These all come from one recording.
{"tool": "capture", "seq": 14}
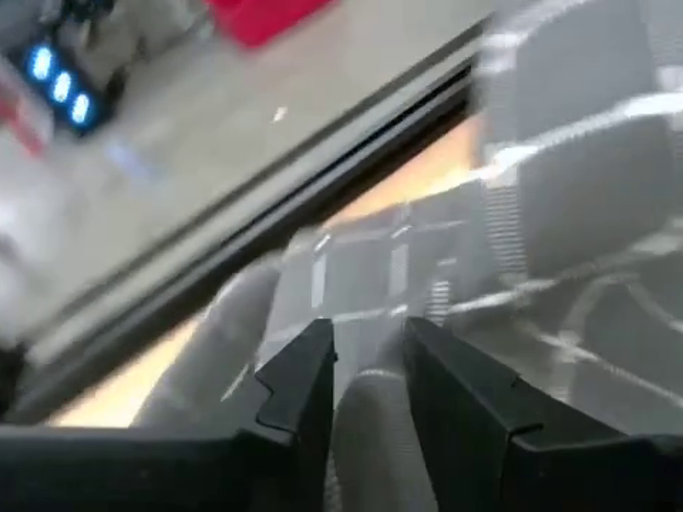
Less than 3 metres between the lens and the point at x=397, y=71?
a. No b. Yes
b.
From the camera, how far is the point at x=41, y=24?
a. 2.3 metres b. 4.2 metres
a.
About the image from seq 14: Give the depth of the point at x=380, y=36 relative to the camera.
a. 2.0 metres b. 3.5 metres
a.
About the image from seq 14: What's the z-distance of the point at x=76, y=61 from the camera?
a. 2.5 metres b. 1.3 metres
a.
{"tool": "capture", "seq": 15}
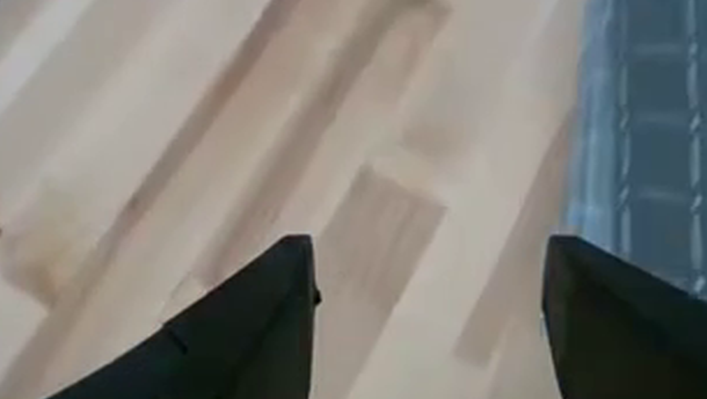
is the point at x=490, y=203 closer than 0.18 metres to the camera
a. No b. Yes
a.
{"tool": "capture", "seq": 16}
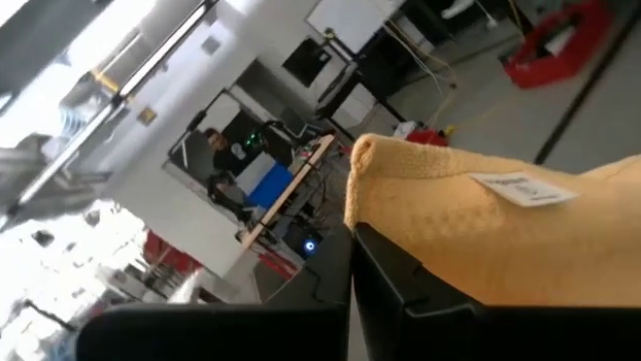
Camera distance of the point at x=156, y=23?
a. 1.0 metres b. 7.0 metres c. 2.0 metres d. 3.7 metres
d.
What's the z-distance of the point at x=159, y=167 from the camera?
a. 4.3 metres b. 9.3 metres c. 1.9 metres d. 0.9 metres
a.
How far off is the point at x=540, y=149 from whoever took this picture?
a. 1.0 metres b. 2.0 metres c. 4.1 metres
b.
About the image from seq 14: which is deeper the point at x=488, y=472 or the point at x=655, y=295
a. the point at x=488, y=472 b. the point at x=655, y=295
b.
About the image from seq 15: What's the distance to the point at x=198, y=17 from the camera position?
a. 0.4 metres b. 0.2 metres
a.
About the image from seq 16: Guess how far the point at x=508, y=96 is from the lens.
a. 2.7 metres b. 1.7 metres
a.
